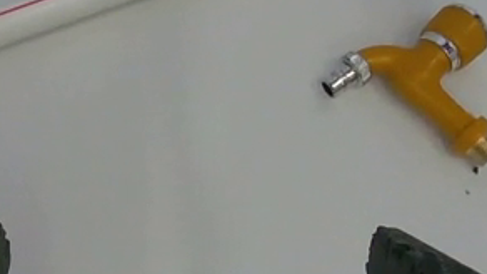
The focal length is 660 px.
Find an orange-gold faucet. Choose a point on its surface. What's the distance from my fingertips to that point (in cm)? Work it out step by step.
Where the fingertips would meet: at (185, 242), depth: about 14.9 cm
Orange-gold faucet: at (456, 34), depth: about 41.1 cm
Forward = object depth - fingertip depth = 41.1 - 14.9 = 26.2 cm
Right of the fingertips: about 16.5 cm
Down from the fingertips: about -9.9 cm
Straight-line distance = sqrt(forward^2 + right^2 + down^2) = sqrt(26.2^2 + 16.5^2 + (-9.9)^2) = 32.5 cm
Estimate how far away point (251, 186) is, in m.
0.405
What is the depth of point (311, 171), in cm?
40.9
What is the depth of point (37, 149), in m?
0.414
